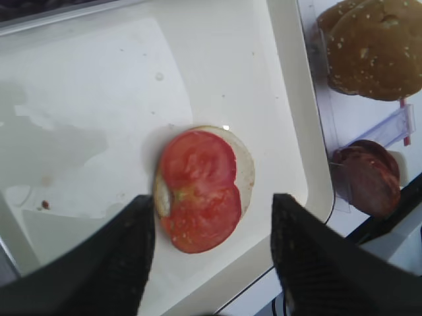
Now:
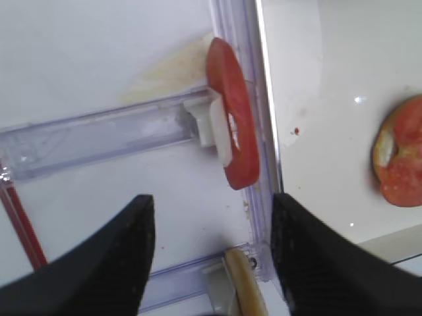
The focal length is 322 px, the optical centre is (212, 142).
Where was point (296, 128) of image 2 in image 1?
[43, 202]
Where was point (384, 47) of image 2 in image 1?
[127, 90]
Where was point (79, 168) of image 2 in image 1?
out of view
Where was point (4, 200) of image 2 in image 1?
out of view
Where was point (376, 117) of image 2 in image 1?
[146, 164]
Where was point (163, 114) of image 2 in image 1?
out of view
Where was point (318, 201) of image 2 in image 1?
hidden
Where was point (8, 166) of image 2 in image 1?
out of view
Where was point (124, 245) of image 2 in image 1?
on the gripper
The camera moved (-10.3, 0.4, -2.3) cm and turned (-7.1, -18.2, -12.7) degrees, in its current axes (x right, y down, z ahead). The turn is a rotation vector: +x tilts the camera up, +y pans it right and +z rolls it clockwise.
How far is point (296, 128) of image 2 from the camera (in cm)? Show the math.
Match in image 1: (43, 202)
Lens distortion: small
Corrected for the turn = (43, 202) rotated by (7.1, 18.2, 12.7) degrees = (155, 134)
Disparity in x = 155 - 296 = -141 px
Pixels from centre = 155 - 212 = -57 px
Depth = (focal length * move right - pixels from centre * move ahead) / disparity = (322 * (-10.3) - (-57) * (-2.3)) / (-141) = (-3316.6 - 131.1) / (-141) = -3447.7 / (-141) = 24.5 cm
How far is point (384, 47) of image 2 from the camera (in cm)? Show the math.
Match in image 1: (127, 90)
Lens distortion: small
Corrected for the turn = (127, 90) rotated by (7.1, 18.2, 12.7) degrees = (247, 44)
Disparity in x = 247 - 384 = -137 px
Pixels from centre = 247 - 212 = 35 px
Depth = (focal length * move right - pixels from centre * move ahead) / disparity = (322 * (-10.3) - 35 * (-2.3)) / (-137) = (-3316.6 - (-80.5)) / (-137) = -3236.1 / (-137) = 23.6 cm
